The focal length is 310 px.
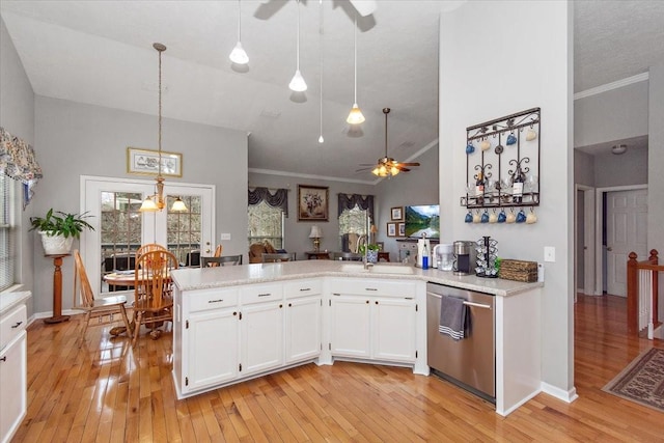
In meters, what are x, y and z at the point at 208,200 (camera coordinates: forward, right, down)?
(5.52, -2.18, -0.37)

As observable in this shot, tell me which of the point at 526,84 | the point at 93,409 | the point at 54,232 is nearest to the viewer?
the point at 93,409

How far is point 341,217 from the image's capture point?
9.12m

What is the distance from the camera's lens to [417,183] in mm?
8414

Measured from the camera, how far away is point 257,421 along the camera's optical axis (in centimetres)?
210

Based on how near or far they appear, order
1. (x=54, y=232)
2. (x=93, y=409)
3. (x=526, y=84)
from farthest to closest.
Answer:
(x=54, y=232) > (x=526, y=84) > (x=93, y=409)

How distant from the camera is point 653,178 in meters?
3.75

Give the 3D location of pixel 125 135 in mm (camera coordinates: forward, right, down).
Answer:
(4863, -3212, -1336)

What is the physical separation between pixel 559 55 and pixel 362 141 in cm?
477

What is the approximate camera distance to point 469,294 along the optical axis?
7.76 ft

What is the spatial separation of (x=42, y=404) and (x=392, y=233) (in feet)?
26.0

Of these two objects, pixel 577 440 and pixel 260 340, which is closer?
pixel 577 440

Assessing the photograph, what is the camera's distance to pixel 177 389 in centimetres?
242

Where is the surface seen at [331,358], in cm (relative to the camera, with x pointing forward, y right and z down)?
(294, 0, 129)

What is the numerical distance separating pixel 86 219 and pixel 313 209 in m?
5.04

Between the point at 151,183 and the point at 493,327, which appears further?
the point at 151,183

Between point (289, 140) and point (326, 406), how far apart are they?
5310 mm

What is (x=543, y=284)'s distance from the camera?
2490 millimetres

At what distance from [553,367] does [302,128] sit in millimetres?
5290

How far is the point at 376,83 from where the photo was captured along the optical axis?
465 cm

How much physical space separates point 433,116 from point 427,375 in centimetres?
497

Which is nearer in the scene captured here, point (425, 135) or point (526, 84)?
point (526, 84)

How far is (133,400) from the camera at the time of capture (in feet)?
7.67
